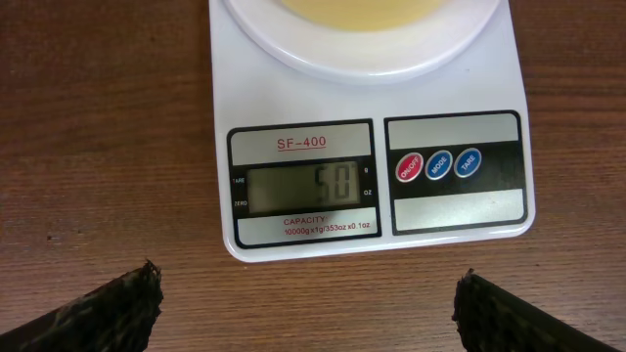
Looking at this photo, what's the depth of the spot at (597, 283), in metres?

0.167m

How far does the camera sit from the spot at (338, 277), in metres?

0.162m

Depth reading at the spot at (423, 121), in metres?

0.153m

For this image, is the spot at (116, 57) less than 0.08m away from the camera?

No

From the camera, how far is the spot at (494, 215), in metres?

0.153m

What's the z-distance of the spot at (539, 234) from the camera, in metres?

0.170m

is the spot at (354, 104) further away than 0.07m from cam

Yes

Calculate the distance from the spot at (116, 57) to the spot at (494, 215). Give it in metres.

0.214m

